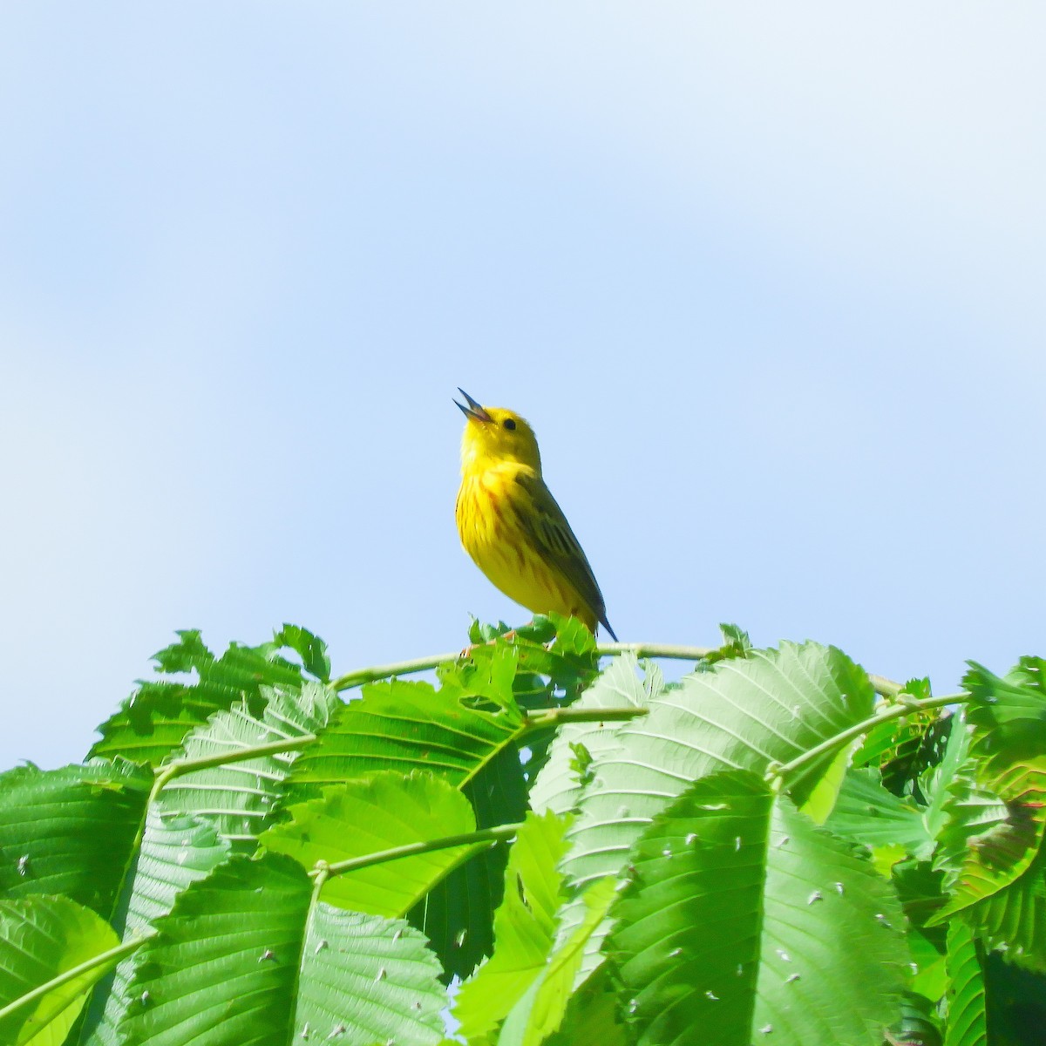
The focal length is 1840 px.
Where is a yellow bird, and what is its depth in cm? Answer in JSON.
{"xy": [521, 521], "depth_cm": 71.9}
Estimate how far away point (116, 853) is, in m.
0.341
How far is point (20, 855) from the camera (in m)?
0.341
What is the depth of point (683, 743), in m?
0.322
